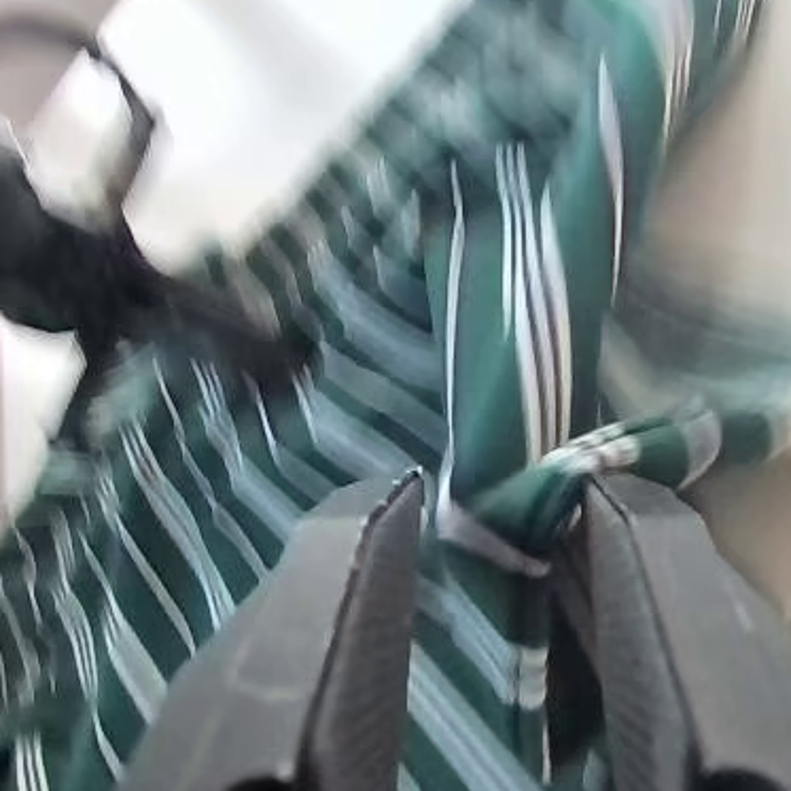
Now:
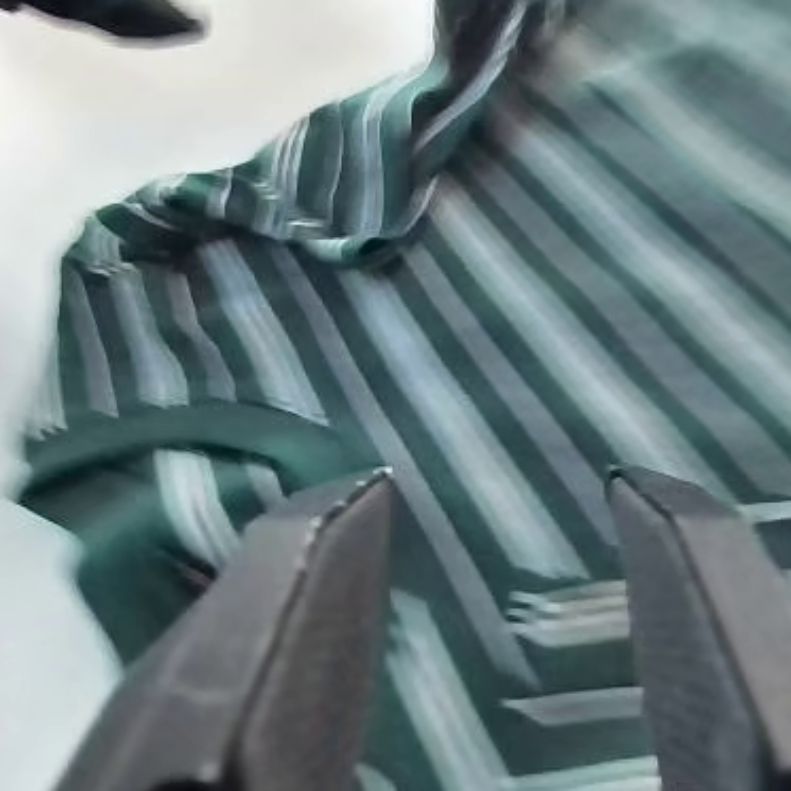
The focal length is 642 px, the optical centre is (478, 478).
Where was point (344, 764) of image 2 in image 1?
on the gripper
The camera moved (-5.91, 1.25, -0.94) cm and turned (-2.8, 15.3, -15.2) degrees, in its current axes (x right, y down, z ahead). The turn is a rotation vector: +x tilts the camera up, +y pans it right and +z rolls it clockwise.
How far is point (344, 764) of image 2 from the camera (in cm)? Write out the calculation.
In image 1: it moves with the camera, so can't triangulate
Depth by eye ≈ 7.1 cm
